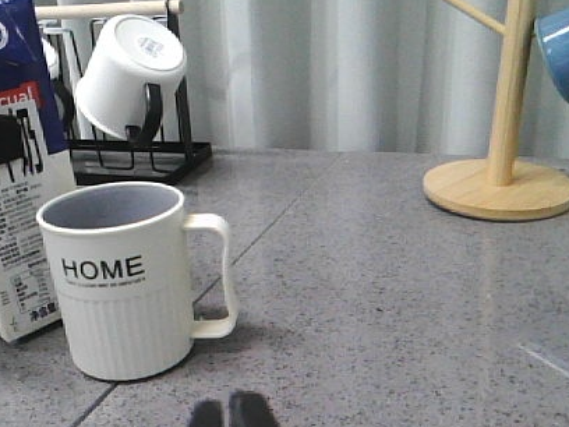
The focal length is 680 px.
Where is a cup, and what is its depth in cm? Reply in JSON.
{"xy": [112, 236], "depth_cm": 35.5}
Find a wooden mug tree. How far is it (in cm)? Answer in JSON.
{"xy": [497, 187], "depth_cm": 60.3}
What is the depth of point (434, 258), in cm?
51.5
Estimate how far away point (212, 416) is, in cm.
10.4
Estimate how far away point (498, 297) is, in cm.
45.6
